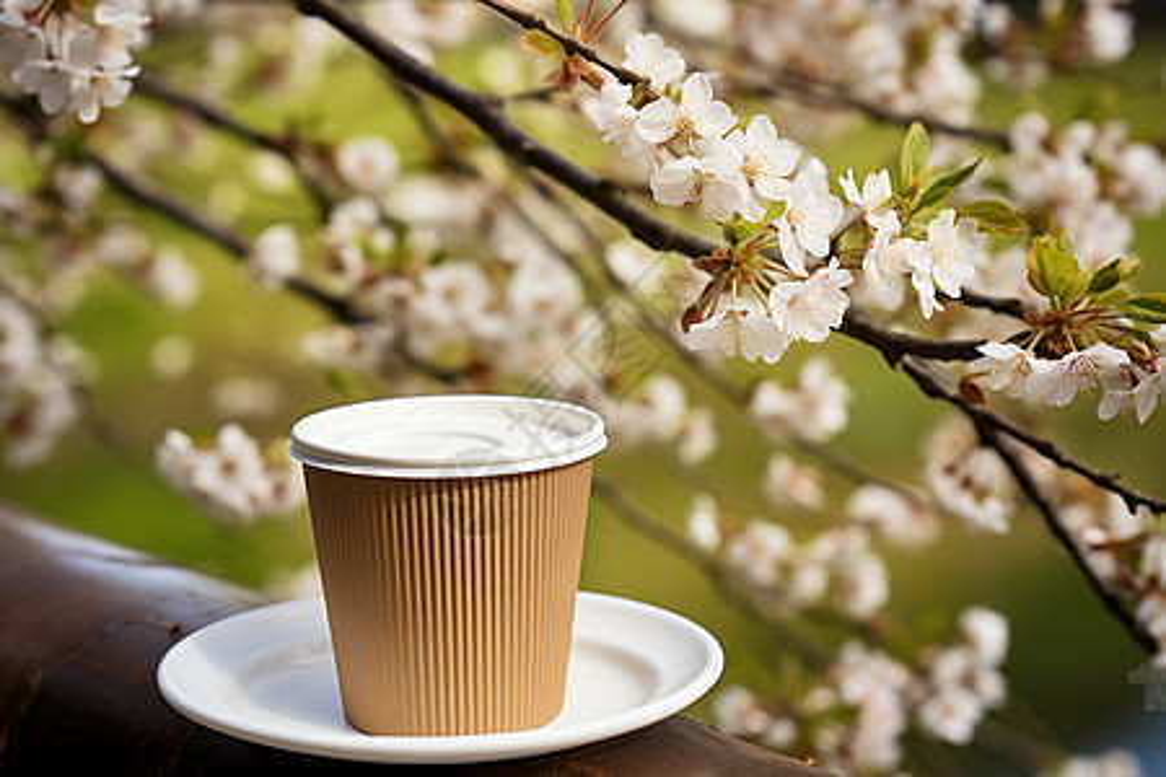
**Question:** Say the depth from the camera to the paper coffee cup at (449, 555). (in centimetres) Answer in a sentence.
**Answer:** From the viewpoint of this photo, the paper coffee cup at (449, 555) is 51.7 cm away.

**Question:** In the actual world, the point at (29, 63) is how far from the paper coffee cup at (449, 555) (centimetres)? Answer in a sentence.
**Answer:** The vector from the point at (29, 63) to the paper coffee cup at (449, 555) has a length of 20.9 cm.

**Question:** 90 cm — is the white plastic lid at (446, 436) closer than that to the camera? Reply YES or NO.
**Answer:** YES

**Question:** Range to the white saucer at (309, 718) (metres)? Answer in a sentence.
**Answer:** The range from the camera to the white saucer at (309, 718) is 0.537 m.

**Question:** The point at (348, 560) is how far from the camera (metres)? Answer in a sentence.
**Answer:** Along the camera's viewing axis, the point at (348, 560) is 0.525 m out.

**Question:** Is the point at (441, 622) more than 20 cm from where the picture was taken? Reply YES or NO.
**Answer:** YES

